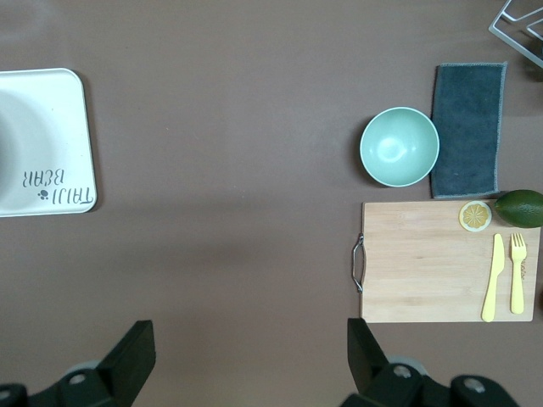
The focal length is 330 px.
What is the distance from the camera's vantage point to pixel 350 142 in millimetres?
602

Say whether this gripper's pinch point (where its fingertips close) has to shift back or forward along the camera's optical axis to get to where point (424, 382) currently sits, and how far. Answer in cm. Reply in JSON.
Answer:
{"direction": "back", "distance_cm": 6.4}

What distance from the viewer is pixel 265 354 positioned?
2.176 feet

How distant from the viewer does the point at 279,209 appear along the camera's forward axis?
2.041 ft

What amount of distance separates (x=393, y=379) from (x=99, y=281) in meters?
0.680

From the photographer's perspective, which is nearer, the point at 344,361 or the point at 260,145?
the point at 260,145

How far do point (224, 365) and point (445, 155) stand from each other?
1.947 ft

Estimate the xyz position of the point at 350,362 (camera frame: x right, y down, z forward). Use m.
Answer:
(0.034, 0.070, 0.145)

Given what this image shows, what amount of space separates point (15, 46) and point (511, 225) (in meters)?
0.970

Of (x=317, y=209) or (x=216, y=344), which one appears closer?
(x=317, y=209)

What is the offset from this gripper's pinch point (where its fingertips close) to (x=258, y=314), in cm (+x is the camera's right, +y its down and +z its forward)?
(-1.9, 15.8, 48.8)

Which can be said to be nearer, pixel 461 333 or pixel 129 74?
pixel 129 74

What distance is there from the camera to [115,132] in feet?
2.007

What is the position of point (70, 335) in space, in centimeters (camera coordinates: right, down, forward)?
(-41.7, 27.0, 67.0)

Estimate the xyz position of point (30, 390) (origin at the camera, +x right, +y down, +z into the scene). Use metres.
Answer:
(-0.514, 0.393, 0.690)

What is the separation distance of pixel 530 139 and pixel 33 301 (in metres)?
1.011

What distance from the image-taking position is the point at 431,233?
0.610m

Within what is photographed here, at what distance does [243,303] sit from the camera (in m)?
0.649

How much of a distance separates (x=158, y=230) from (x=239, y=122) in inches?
10.19

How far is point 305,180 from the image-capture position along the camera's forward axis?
2.013 feet

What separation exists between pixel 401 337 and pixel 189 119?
58.8 cm

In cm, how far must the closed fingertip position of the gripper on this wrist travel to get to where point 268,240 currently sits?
46.7

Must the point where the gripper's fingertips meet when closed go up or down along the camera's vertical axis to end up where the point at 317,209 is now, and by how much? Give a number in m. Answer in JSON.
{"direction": "up", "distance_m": 0.050}

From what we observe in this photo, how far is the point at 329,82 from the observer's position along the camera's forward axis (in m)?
0.589

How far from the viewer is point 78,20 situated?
58.7 cm
